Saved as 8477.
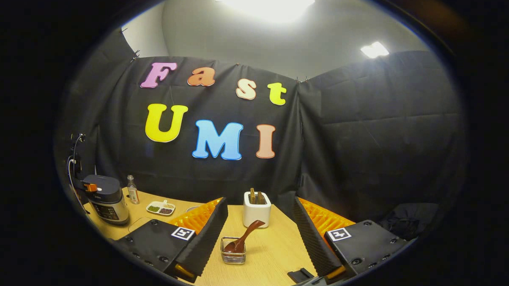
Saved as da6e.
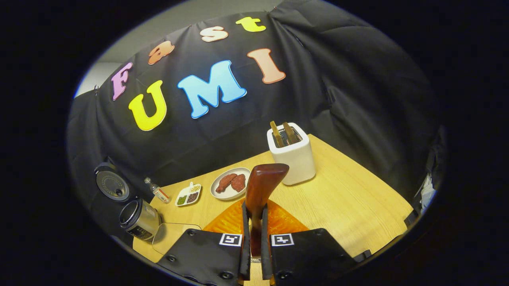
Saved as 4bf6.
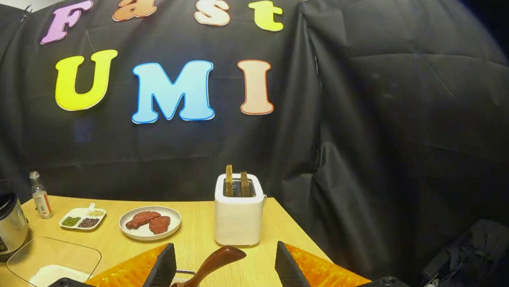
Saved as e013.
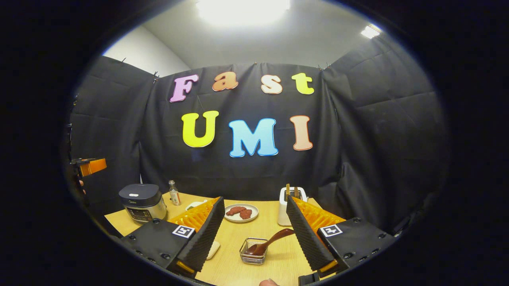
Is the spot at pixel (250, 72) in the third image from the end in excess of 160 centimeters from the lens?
no
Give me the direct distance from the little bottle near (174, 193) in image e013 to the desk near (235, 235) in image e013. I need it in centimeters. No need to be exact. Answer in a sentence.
A straight line from the little bottle near (174, 193) in image e013 to the desk near (235, 235) in image e013 would be 49 centimeters long.
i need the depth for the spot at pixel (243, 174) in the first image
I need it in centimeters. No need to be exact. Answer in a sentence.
The camera sees the spot at pixel (243, 174) in the first image at a depth of 102 centimeters.
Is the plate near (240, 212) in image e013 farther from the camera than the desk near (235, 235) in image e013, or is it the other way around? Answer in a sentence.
Of the plate near (240, 212) in image e013 and the desk near (235, 235) in image e013, the more distant from the viewpoint is the plate.
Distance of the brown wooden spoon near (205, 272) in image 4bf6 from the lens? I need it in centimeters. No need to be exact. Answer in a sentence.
The camera's distance to the brown wooden spoon near (205, 272) in image 4bf6 comes out to 21 centimeters.
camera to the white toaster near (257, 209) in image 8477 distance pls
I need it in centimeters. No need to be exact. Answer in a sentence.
Along the camera's viewing axis, the white toaster near (257, 209) in image 8477 is 53 centimeters out.
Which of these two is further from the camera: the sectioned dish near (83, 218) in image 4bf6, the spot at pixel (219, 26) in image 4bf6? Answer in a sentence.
Comparing the spot at pixel (219, 26) in image 4bf6 and the sectioned dish near (83, 218) in image 4bf6, the more distant object is the spot at pixel (219, 26) in image 4bf6.
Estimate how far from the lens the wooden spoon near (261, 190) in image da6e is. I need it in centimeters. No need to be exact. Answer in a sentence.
The photo places the wooden spoon near (261, 190) in image da6e at a depth of 10 centimeters.
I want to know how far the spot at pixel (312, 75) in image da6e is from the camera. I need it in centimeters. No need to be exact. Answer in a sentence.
The spot at pixel (312, 75) in image da6e sits 67 centimeters from the camera.
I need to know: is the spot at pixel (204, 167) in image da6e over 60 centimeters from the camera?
yes
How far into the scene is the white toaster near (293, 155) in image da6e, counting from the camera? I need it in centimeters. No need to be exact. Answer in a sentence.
The range from the camera to the white toaster near (293, 155) in image da6e is 35 centimeters.
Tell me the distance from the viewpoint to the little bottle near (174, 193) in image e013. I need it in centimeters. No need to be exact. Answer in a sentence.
The little bottle near (174, 193) in image e013 appears at a camera distance of 64 centimeters.
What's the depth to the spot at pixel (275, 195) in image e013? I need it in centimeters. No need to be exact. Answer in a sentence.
The scene depth at the spot at pixel (275, 195) in image e013 is 93 centimeters.
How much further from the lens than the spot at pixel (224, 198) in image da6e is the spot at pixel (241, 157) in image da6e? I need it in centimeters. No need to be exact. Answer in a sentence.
The front-to-back separation from the spot at pixel (224, 198) in image da6e back to the spot at pixel (241, 157) in image da6e is 40 centimeters.
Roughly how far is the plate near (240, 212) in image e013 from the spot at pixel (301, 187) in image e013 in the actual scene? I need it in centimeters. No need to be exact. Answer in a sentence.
The plate near (240, 212) in image e013 and the spot at pixel (301, 187) in image e013 sit about 56 centimeters from each other.
